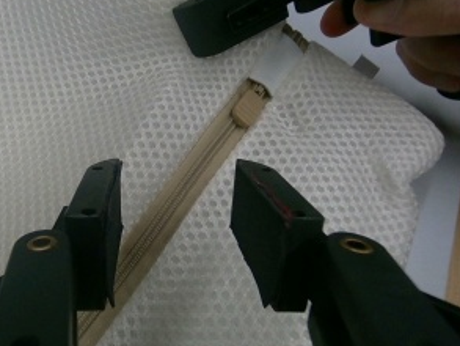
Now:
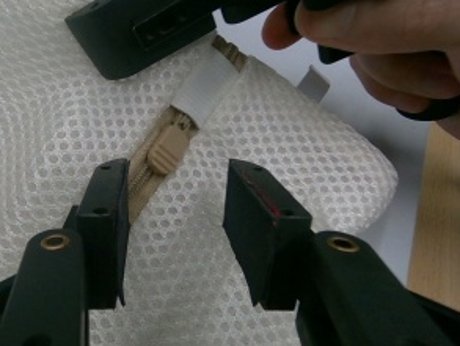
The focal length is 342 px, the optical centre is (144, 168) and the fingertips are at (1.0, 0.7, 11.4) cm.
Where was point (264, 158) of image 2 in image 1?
[330, 116]
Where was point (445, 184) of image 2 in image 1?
out of view
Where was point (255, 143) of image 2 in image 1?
[320, 105]
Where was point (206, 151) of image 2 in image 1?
[279, 113]
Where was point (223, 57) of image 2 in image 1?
[291, 40]
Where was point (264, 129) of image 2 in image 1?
[327, 95]
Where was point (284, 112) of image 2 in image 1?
[344, 83]
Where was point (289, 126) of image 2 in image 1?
[348, 94]
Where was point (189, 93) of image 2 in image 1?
[263, 67]
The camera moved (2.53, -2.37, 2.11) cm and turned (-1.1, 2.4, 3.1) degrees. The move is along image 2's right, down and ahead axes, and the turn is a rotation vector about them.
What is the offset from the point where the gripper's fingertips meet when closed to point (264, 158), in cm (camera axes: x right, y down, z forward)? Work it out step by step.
Same point in image 1: (330, 116)
Lens distortion: small
Corrected for the turn = (330, 116) rotated by (1.1, -2.4, -3.1) degrees = (309, 101)
Parallax in y = 101 − 158 = -57 px
Pixels from centre = 101 − 168 = -67 px
Depth = (focal length × move down − pixels from centre × move ahead) / parallax = (342 × (-2.37) − (-67) × 2.11) / (-57) = (-810.54 − (-141.37)) / (-57) = -669.17 / (-57) = 11.7 cm
Right of the camera = (x − centre x) × depth / focal length = (264 − 144) × 11.7 / 342 = 4.1 cm
Down from the camera = (y − centre y) × depth / focal length = (158 − 168) × 11.7 / 342 = -0.3 cm
Offset = (right, down, depth) − fingertips = (4.1, -0.3, 11.7) − (1.0, 0.7, 11.4) = (3.1, -1.0, 0.3) cm
If I closed now, would that point be between the fingertips? maybe
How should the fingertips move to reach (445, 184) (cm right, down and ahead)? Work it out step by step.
Same point in image 1: out of view, so can't triangulate
Depth by eye ≈ 18.8 cm
Right of the camera ≈ 16.7 cm
Down from the camera ≈ 0.9 cm
Offset = (right, down, depth) − fingertips = (16.7, 0.9, 18.8) − (1.0, 0.7, 11.4) = (15.7, 0.2, 7.4) cm
If I closed now, would that point be between the fingertips? no
